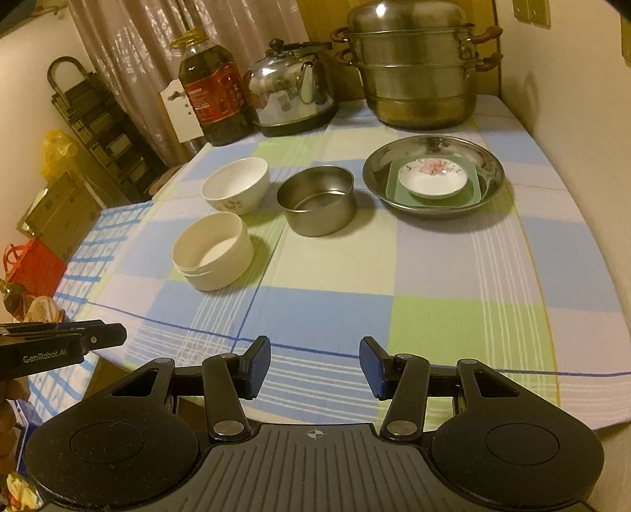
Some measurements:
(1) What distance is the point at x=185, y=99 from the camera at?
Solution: The depth of the point at x=185, y=99 is 1.382 metres.
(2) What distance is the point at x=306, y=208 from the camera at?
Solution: The depth of the point at x=306, y=208 is 0.452 metres.
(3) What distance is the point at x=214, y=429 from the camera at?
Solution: The depth of the point at x=214, y=429 is 0.055 metres.
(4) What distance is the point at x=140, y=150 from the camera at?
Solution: The depth of the point at x=140, y=150 is 2.078 metres.
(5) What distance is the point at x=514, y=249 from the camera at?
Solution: The depth of the point at x=514, y=249 is 0.297 metres.
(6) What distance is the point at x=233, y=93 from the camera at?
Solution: The depth of the point at x=233, y=93 is 0.656 metres.
